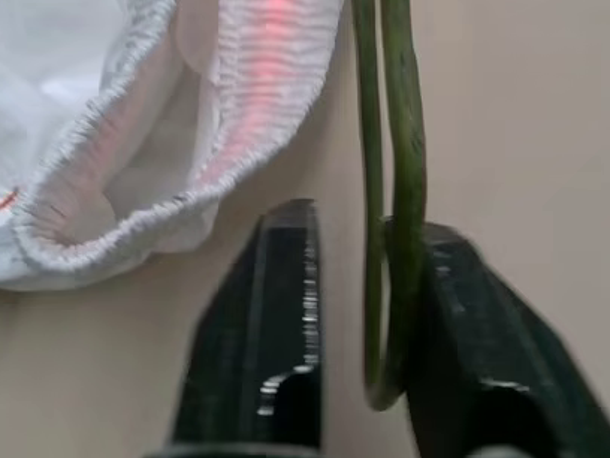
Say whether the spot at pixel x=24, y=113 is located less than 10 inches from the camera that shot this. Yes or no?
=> yes
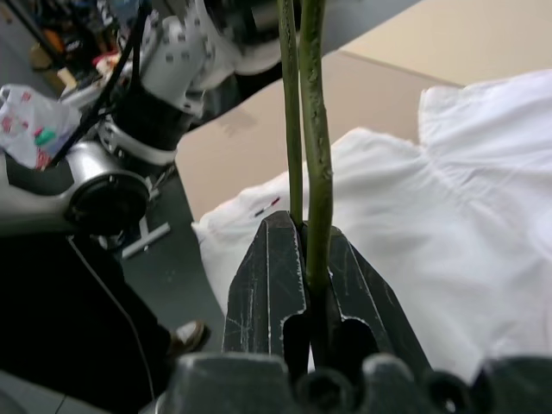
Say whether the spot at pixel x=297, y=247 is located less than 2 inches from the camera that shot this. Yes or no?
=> no
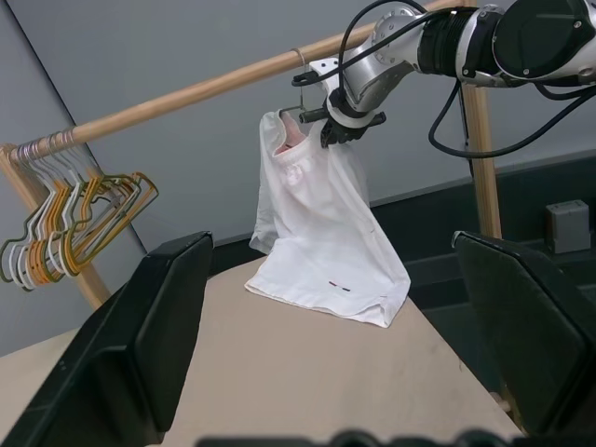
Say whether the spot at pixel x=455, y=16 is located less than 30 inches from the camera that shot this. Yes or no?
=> yes
